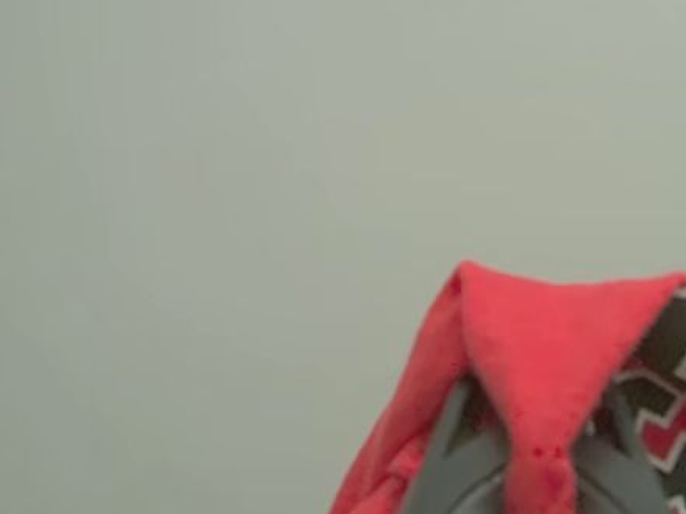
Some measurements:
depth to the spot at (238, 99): 54.1 cm
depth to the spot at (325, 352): 62.0 cm
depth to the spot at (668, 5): 61.5 cm
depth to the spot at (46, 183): 52.4 cm
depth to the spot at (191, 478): 61.7 cm
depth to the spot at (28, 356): 55.4 cm
